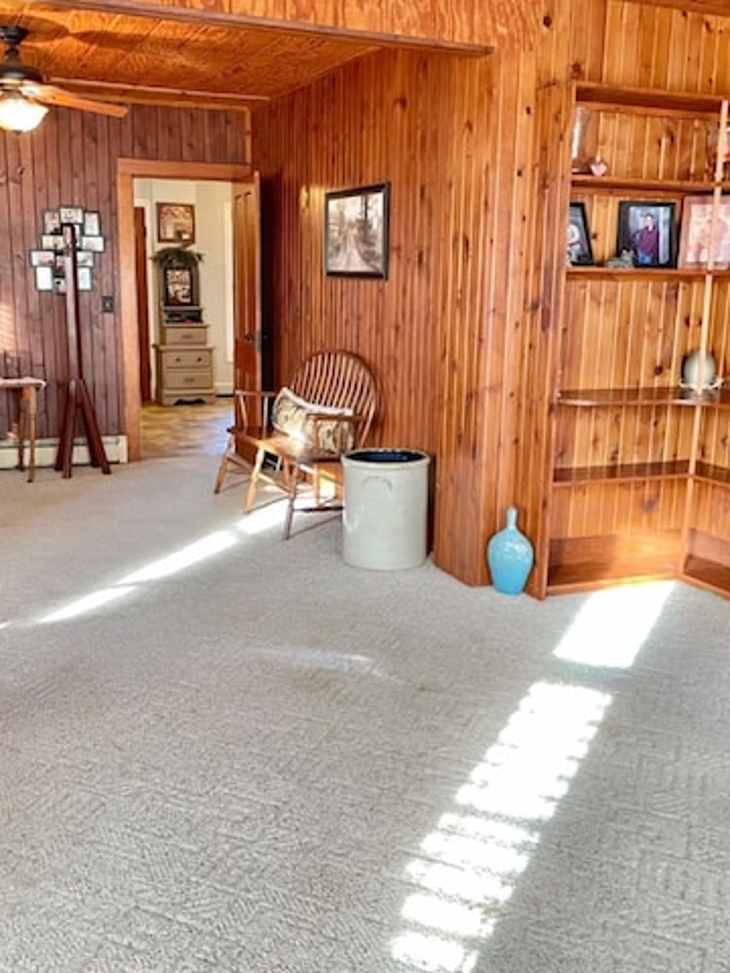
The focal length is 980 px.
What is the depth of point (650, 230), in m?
4.29
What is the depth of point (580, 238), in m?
4.20
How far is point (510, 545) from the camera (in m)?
4.17
